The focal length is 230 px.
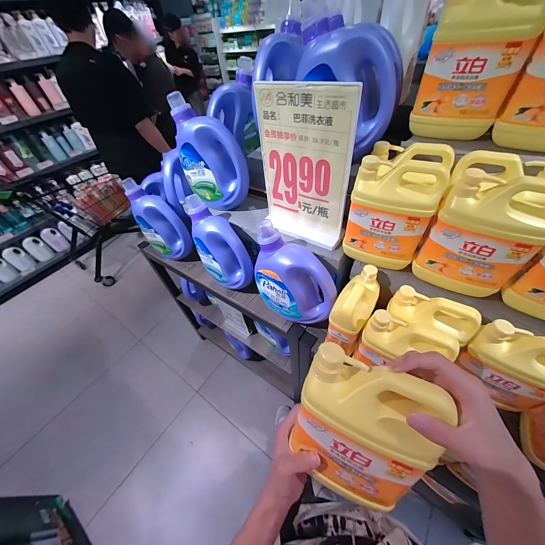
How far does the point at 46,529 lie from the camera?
0.93 metres

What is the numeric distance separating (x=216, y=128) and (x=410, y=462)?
715mm

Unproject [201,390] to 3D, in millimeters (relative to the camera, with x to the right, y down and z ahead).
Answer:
(-439, 733, 1451)

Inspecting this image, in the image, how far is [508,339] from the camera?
1.385 ft

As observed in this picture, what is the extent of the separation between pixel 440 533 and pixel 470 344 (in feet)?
3.85

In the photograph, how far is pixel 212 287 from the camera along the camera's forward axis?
81.9cm

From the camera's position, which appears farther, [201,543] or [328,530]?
[201,543]

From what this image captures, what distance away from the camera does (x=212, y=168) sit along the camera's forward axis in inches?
25.55

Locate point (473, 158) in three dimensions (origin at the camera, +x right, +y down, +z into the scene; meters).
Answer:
(0.341, -0.194, 0.398)

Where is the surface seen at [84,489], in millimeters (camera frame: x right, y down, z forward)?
(-961, 1107, 1197)

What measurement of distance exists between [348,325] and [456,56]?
51.0cm

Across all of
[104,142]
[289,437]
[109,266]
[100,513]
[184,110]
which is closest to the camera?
[289,437]

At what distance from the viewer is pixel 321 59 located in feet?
1.58

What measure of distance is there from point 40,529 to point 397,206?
5.483 ft

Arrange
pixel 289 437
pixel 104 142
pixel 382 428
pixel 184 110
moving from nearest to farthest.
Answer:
1. pixel 382 428
2. pixel 289 437
3. pixel 184 110
4. pixel 104 142

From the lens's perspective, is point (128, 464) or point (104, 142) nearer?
point (128, 464)

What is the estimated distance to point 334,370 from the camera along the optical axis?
0.26 m

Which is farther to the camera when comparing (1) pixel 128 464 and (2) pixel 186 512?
(1) pixel 128 464

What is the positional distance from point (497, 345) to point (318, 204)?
1.438 ft

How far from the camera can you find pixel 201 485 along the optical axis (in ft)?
3.88

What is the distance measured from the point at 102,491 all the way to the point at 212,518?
1.891ft

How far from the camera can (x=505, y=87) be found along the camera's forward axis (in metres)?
0.41

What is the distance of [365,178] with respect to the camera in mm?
432
